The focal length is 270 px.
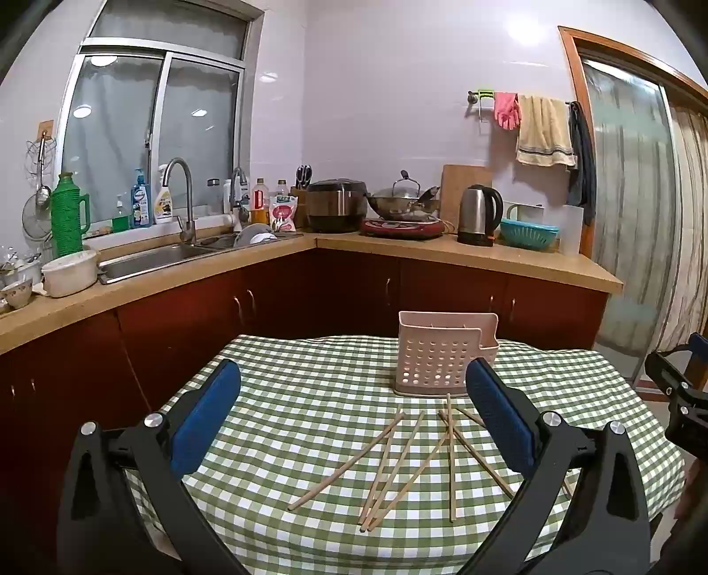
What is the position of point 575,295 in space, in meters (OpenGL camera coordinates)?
(0.680, -0.029, -0.637)

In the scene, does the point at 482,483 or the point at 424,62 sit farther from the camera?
the point at 424,62

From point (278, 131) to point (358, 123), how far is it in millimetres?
500

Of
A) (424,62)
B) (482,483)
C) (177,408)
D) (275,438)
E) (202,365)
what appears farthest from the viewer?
(424,62)

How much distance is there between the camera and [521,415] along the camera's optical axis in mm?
71

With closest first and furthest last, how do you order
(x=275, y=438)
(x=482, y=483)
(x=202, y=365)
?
(x=482, y=483), (x=275, y=438), (x=202, y=365)

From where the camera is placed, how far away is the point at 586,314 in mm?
627

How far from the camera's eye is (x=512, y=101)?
2.912ft

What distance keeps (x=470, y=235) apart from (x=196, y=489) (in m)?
1.078

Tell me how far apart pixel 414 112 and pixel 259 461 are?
1591mm

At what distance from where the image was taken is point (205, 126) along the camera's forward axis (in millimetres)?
1216

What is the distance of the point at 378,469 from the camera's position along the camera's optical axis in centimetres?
31.3

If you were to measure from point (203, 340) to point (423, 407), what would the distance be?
61.7cm

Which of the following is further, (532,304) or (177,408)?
(532,304)

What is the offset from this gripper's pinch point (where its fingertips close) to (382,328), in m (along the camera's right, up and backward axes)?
(0.109, -0.127, -0.902)

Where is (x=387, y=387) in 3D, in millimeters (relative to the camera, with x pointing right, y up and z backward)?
(65, -195, -500)

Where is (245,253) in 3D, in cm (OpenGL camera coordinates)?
(-33.1, 9.9, -78.2)

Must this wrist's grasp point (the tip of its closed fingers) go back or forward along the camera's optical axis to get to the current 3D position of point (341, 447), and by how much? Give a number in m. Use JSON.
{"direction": "forward", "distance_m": 0.224}

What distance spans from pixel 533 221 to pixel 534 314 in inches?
18.15

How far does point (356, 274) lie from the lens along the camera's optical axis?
1.032 meters

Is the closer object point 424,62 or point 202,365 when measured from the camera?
point 202,365

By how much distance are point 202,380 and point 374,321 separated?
0.688 metres

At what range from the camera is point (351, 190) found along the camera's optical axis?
1159 mm

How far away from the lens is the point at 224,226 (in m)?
1.250

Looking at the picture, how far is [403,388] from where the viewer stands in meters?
0.473

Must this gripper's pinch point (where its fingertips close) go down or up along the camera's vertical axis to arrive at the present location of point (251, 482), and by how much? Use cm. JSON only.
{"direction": "down", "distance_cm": 22.7}

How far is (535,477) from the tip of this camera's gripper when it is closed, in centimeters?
9.8
